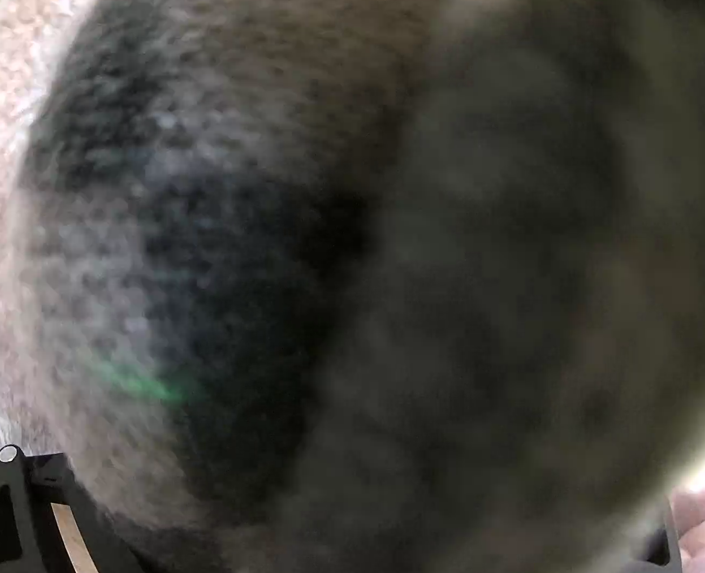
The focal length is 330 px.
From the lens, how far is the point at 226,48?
0.02 metres

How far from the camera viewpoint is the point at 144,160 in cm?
2.5

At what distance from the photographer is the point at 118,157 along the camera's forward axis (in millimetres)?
24

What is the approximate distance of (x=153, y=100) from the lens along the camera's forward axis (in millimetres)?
23

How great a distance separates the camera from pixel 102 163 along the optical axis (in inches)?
0.91

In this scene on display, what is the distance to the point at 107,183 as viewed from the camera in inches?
0.93

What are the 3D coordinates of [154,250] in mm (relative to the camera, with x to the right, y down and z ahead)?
(-19, -3, 27)

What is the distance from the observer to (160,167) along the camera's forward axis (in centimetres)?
2.5

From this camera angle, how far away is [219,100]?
26mm

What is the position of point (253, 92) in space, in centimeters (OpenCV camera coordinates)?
(-0.9, -1.9, 2.7)

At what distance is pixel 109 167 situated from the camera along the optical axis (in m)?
0.02

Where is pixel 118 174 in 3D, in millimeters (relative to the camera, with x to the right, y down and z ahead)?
(-22, -11, 24)
